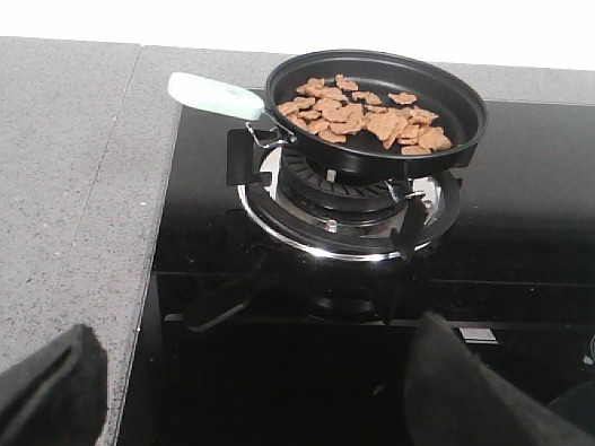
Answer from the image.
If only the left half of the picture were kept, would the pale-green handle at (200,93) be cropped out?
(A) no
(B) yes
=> A
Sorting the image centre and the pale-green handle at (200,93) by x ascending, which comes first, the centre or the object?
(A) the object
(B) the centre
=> A
